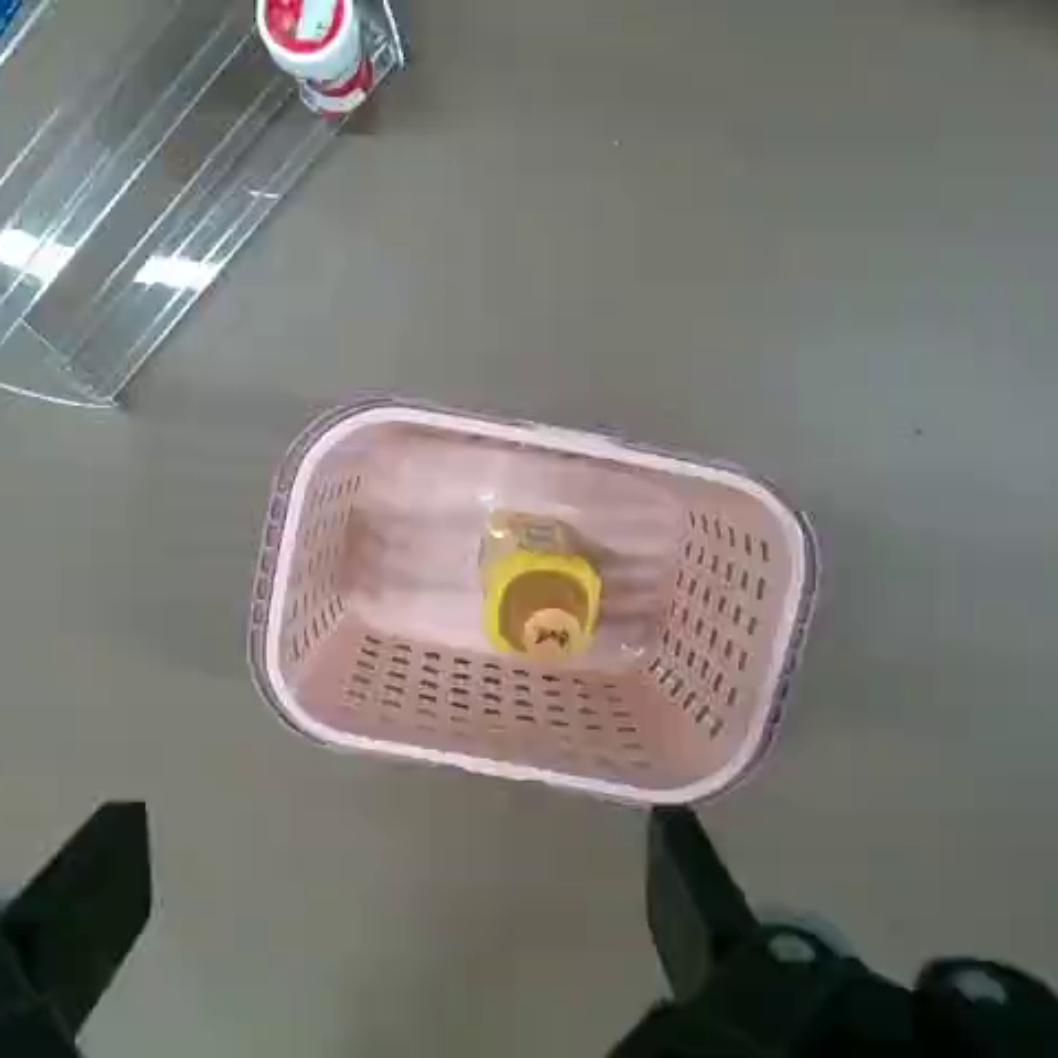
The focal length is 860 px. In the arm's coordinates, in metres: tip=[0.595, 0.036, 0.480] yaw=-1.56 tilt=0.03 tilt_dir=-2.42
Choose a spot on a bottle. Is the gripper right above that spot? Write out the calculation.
Bottle: pixel (541, 583)
Spot straight below the gripper: (437, 515)
Offset right in the image ≈ 0.057 m
Offset up in the image ≈ -0.015 m
Image right, in the arm's axes = (cos(yaw), sin(yaw)) = (cos(-1.56), sin(-1.56)) = (0.011, -1.000)
Image up, in the arm's axes = (-sin(yaw), cos(yaw)) = (1.000, 0.011)
Move = offset right × image right + offset up × image up = 0.057 × (0.011, -1.000) + (-0.015) × (1.000, 0.011) = (-0.014, -0.057) m
Target = tip + move = (0.595, 0.036) + (-0.014, -0.057) = (0.581, -0.021) m
Distance to move = √((-0.014)² + (-0.057)²) = 0.059 m
Lined up (within 0.02 m)? 0.059 ≥ 0.02, so no
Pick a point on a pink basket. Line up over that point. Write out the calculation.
Pink basket: pixel (373, 660)
Spot straight below the gripper: (437, 515)
Offset right in the image ≈ -0.041 m
Offset up in the image ≈ -0.085 m
Image right, in the arm's axes = (cos(yaw), sin(yaw)) = (cos(-1.56), sin(-1.56)) = (0.011, -1.000)
Image up, in the arm's axes = (-sin(yaw), cos(yaw)) = (1.000, 0.011)
Move = offset right × image right + offset up × image up = -0.041 × (0.011, -1.000) + (-0.085) × (1.000, 0.011) = (-0.085, 0.040) m
Target = tip + move = (0.595, 0.036) + (-0.085, 0.040) = (0.510, 0.076) m
Distance to move = √((-0.085)² + 0.040²) = 0.094 m
Lined up before the move (within 0.02 m)? 0.094 ≥ 0.02, so no
